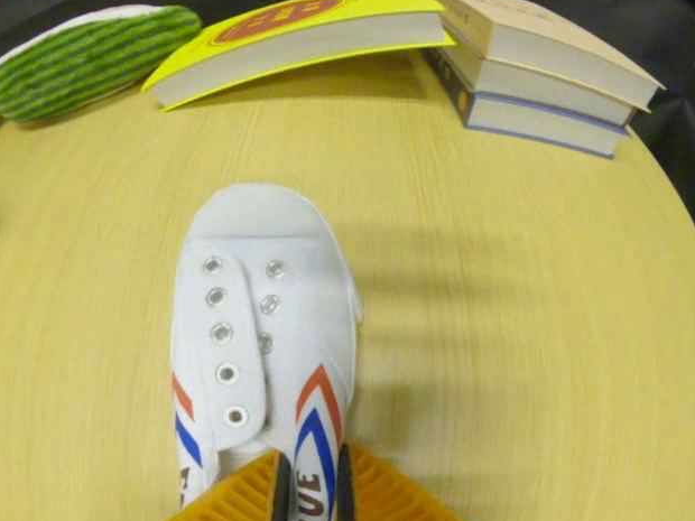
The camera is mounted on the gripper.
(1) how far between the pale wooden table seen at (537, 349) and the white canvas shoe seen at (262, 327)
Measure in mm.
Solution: 165 millimeters
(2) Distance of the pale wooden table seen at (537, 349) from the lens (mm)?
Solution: Its depth is about 196 millimeters.
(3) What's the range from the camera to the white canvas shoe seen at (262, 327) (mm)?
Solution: Looks like 151 millimeters.
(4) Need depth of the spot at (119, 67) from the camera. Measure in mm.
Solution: That's 279 millimeters.
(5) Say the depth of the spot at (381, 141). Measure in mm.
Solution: Around 284 millimeters.
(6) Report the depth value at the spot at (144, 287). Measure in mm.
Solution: The spot at (144, 287) sits about 198 millimeters away.
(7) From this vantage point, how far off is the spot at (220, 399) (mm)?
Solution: 130 millimeters, roughly.
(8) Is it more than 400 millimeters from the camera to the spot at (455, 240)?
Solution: No.
